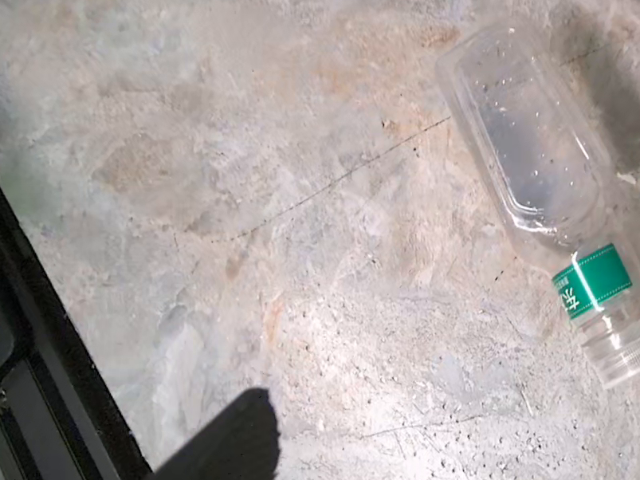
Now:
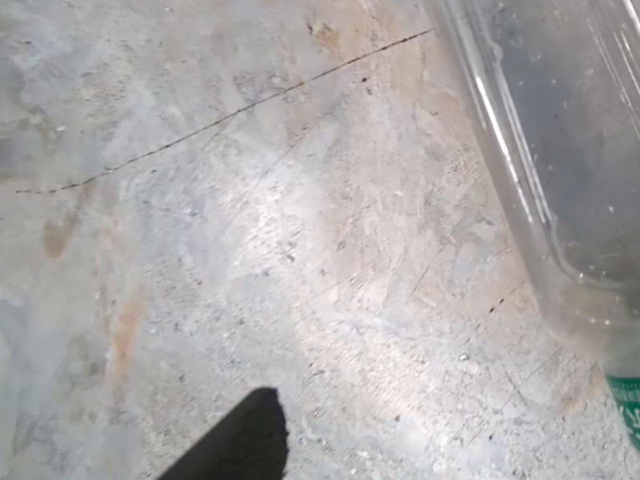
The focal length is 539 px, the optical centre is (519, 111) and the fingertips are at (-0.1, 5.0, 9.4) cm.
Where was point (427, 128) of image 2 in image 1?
[452, 172]
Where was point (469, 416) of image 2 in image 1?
[486, 350]
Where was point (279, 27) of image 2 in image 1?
[365, 126]
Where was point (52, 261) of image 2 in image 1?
[230, 282]
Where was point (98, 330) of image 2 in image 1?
[256, 322]
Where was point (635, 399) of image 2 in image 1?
[564, 284]
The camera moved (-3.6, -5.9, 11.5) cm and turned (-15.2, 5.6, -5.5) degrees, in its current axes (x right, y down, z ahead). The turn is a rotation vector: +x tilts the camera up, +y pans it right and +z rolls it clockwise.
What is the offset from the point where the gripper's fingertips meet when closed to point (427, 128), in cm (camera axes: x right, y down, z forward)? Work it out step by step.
In image 1: (452, 172)
Lens distortion: small
With the camera's turn undone = (452, 172) rotated by (15.2, -5.6, 5.5) degrees = (398, 18)
Disparity in y = 18 - 128 = -110 px
Pixels from centre = 18 - 111 = -93 px
Depth = (focal length * move down - pixels from centre * move ahead) / disparity = (539 * (-5.9) - (-93) * 11.5) / (-110) = (-3180.1 - (-1069.5)) / (-110) = -2110.6 / (-110) = 19.2 cm
Right of the camera = (x - centre x) * depth / focal length = (427 - 519) * 19.2 / 539 = -3.3 cm
Down from the camera = (y - centre y) * depth / focal length = (128 - 111) * 19.2 / 539 = 0.6 cm
From the fingertips = (right, down, depth) - fingertips = (-3.3, 0.6, 19.2) - (-0.1, 5.0, 9.4) = (-3.2, -4.4, 9.8) cm
Between the fingers? no
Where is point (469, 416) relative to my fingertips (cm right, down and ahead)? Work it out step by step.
In image 1: (486, 350)
Lens distortion: small
With the camera's turn undone = (486, 350) rotated by (15.2, -5.6, 5.5) degrees = (422, 189)
Disparity in y = 189 - 416 = -227 px
Pixels from centre = 189 - 111 = 78 px
Depth = (focal length * move down - pixels from centre * move ahead) / disparity = (539 * (-5.9) - 78 * 11.5) / (-227) = (-3180.1 - 897) / (-227) = -4077.1 / (-227) = 18.0 cm
Right of the camera ≈ -1.7 cm
Down from the camera ≈ 9.6 cm
From the fingertips = (right, down, depth) - fingertips = (-1.7, 9.6, 18.0) - (-0.1, 5.0, 9.4) = (-1.6, 4.6, 8.6) cm
Between the fingers? no
